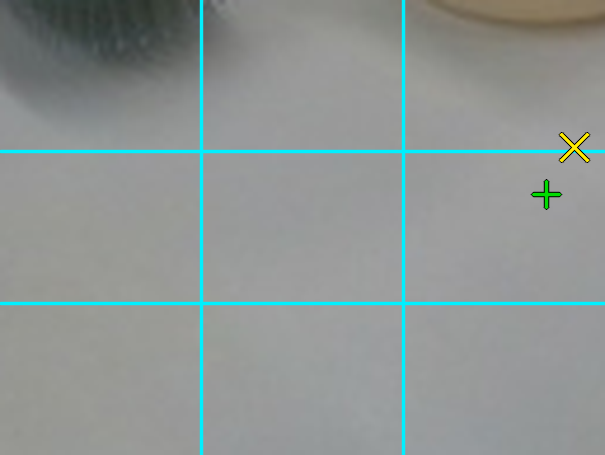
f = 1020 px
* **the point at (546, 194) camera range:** 0.26 m
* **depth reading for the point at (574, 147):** 0.27 m
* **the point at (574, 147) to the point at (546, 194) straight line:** 0.02 m
